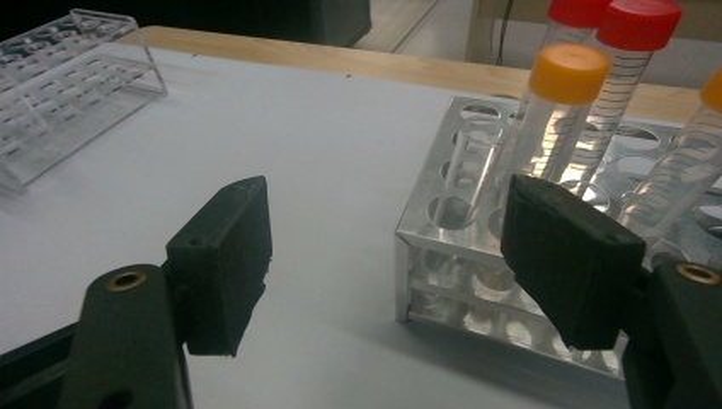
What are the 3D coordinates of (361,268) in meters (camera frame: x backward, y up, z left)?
(-0.215, -0.037, -0.001)

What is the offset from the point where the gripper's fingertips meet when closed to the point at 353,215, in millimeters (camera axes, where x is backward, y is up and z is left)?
(-132, -1, 14)

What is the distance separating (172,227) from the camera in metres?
0.25

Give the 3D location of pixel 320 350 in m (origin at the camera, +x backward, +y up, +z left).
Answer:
(-0.184, -0.073, 0.020)

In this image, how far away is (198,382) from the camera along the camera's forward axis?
176 millimetres

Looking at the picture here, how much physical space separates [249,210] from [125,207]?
0.23 m

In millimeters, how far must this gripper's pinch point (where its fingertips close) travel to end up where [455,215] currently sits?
42

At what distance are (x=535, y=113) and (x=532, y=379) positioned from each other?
0.396 feet

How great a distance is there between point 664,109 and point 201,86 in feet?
1.46

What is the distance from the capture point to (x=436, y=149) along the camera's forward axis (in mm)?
171

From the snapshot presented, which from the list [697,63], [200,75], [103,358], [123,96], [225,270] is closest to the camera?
[103,358]

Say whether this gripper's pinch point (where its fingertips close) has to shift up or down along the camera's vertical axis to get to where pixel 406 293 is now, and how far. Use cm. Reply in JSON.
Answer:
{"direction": "down", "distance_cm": 3.4}

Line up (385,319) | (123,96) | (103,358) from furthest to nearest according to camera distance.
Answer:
(123,96) > (385,319) > (103,358)

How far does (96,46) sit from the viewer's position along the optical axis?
11.83 inches

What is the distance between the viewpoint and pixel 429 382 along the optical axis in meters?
0.17

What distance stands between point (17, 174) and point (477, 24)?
1.50m

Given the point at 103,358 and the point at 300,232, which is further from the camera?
the point at 300,232

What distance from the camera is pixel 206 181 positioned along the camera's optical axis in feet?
0.91

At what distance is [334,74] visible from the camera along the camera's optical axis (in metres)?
0.38

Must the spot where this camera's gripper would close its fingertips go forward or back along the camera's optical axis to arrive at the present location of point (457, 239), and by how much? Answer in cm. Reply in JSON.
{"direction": "forward", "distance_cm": 2.2}

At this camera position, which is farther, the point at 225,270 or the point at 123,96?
the point at 123,96

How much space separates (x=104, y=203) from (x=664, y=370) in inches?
12.37

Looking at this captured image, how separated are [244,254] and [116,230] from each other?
216mm

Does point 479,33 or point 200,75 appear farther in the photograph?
point 479,33

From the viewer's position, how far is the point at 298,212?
24.9cm

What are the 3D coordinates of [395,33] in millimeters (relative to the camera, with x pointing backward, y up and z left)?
(-2099, 972, -200)

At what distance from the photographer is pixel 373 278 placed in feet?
0.69
